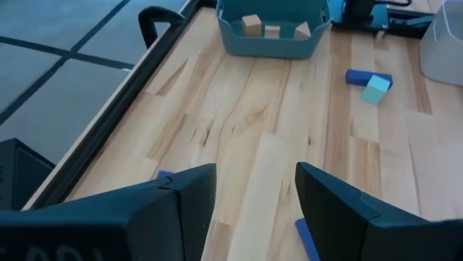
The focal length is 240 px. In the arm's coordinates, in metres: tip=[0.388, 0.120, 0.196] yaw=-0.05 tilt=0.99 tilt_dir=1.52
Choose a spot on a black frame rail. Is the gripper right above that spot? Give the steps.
Black frame rail: pixel (124, 95)
Spot straight below the gripper: (244, 254)
Error right in the picture ~ -0.195 m
Error up in the picture ~ 0.236 m
Picture right, in the arm's axes = (cos(yaw), sin(yaw)) = (cos(-0.05), sin(-0.05)) = (0.999, -0.050)
Picture up, in the arm's axes = (-sin(yaw), cos(yaw)) = (0.050, 0.999)
Move = error right * picture right + error up * picture up = -0.195 * (0.999, -0.050) + 0.236 * (0.050, 0.999) = (-0.183, 0.246) m
Goal = tip + move = (0.388, 0.120) + (-0.183, 0.246) = (0.205, 0.366) m
Distance to move = sqrt((-0.183)**2 + 0.246**2) = 0.307 m
Lined up (within 0.02 m)? 0.307 >= 0.02, so no
